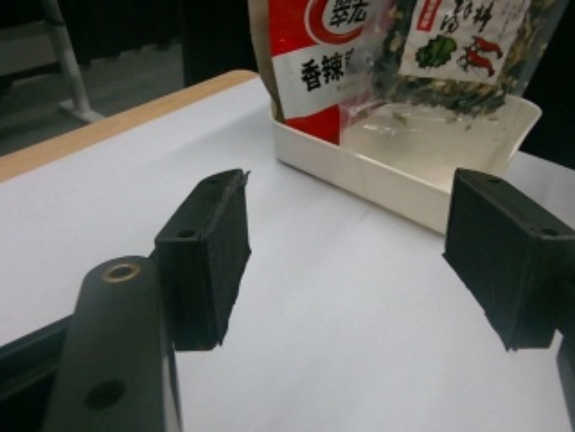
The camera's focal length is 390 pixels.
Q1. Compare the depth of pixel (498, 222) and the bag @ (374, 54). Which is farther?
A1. The bag @ (374, 54), by depth.

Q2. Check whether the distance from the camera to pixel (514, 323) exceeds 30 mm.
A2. yes

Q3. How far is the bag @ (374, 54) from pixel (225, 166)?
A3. Straight line: 18.1 cm.

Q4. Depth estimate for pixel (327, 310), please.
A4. I'd say 26.8 cm.

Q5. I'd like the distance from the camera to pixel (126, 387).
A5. Its depth is about 5.0 cm.

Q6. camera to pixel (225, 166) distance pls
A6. 40.6 cm or so.

